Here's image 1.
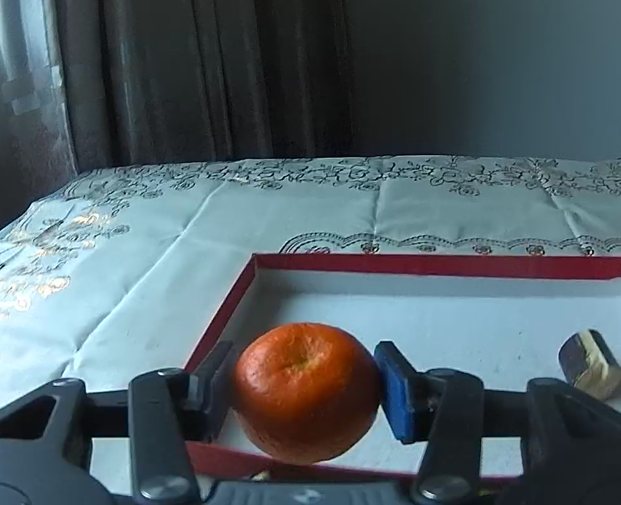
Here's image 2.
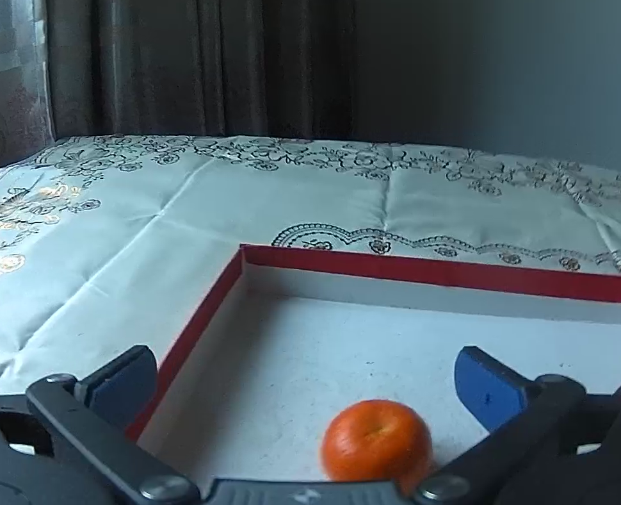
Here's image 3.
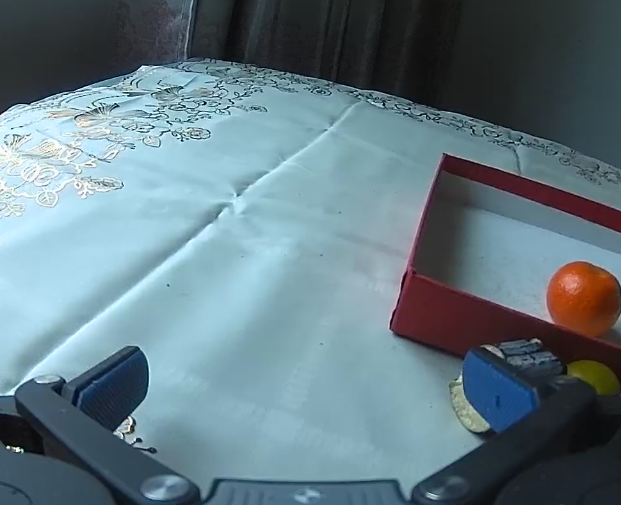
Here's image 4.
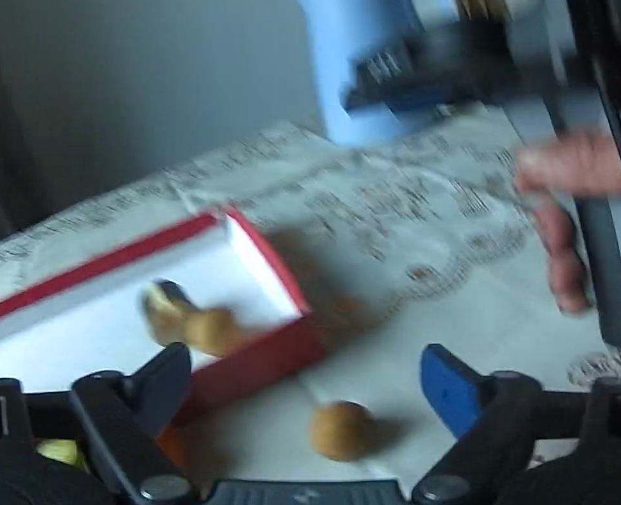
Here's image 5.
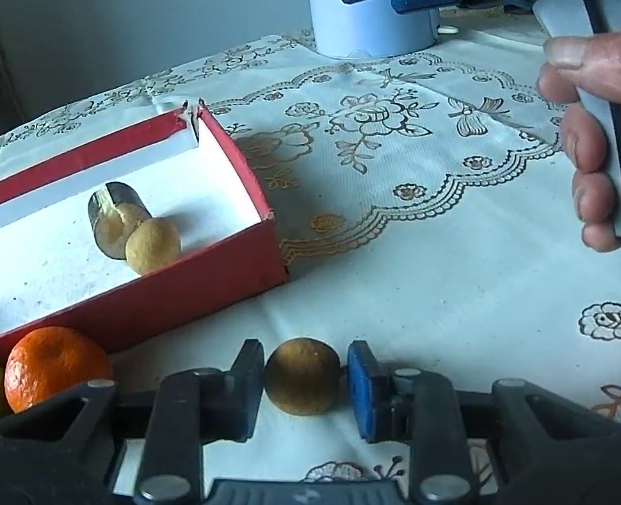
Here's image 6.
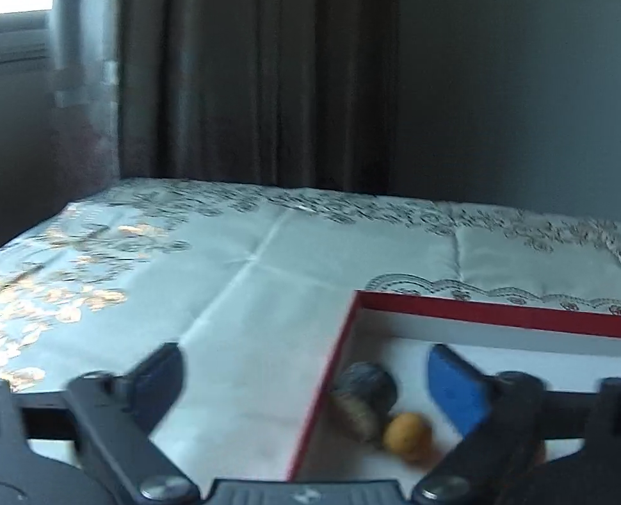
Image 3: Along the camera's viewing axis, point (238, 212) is 29 cm out.
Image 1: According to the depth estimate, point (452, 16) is 106 cm from the camera.
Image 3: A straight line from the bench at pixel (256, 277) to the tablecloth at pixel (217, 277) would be 2 cm long.
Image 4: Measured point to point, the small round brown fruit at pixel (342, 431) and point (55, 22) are 130 cm apart.
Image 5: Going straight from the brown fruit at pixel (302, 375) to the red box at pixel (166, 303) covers 8 cm.
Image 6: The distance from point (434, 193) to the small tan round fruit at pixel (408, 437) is 116 cm.
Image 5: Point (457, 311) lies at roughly 18 cm from the camera.
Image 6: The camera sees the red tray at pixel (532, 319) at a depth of 32 cm.
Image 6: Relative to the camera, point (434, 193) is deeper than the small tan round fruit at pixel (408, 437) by 109 cm.
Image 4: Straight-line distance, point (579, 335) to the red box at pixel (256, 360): 16 cm.
